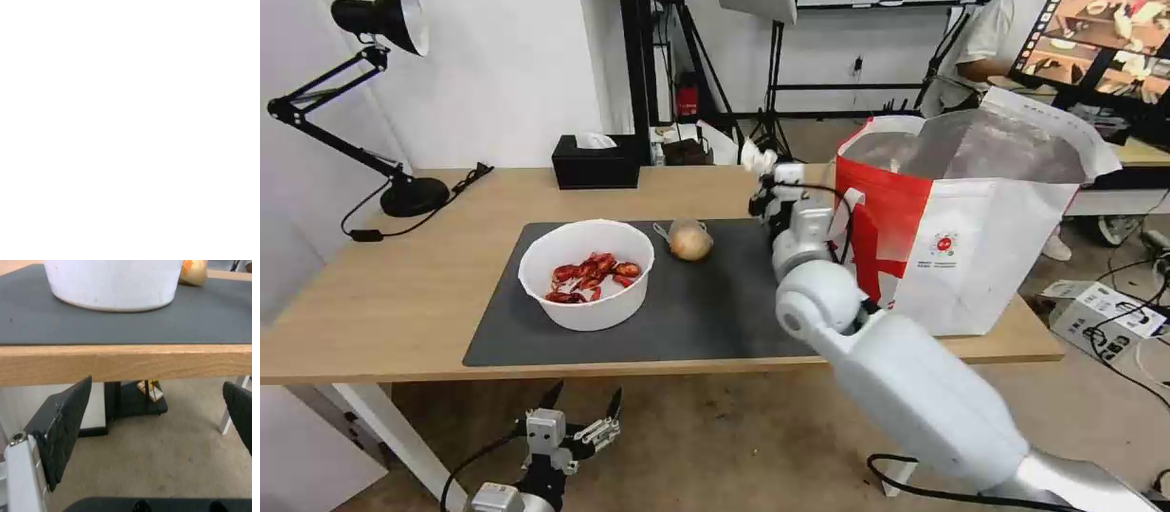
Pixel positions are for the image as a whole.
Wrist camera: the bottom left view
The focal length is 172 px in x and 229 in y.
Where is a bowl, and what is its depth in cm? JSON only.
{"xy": [116, 284], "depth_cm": 19.3}
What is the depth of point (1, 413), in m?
0.816
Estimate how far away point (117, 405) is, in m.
1.227
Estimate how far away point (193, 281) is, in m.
0.382
